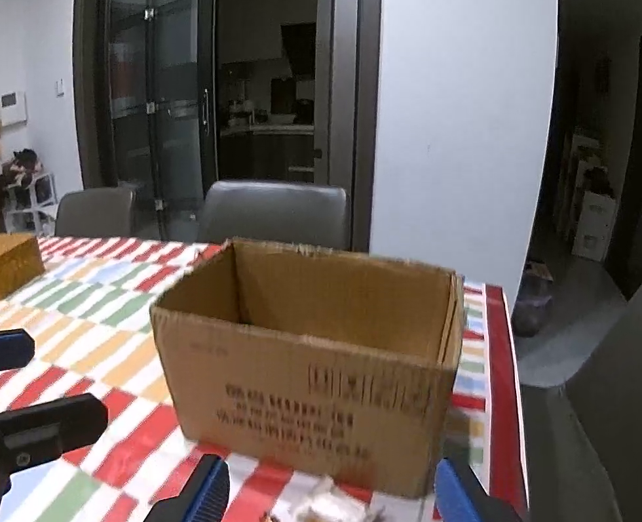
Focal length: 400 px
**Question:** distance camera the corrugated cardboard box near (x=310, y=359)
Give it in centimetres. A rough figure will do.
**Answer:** 25 centimetres

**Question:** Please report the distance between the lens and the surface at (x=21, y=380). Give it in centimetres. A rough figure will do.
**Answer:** 43 centimetres

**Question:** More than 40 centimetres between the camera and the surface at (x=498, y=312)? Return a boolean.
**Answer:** true

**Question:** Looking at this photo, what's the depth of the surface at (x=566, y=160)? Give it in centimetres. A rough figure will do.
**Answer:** 338 centimetres

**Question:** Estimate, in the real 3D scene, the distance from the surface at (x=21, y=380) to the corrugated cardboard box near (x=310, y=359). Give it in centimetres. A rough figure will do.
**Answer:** 45 centimetres

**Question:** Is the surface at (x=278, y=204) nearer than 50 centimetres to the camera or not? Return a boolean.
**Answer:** false

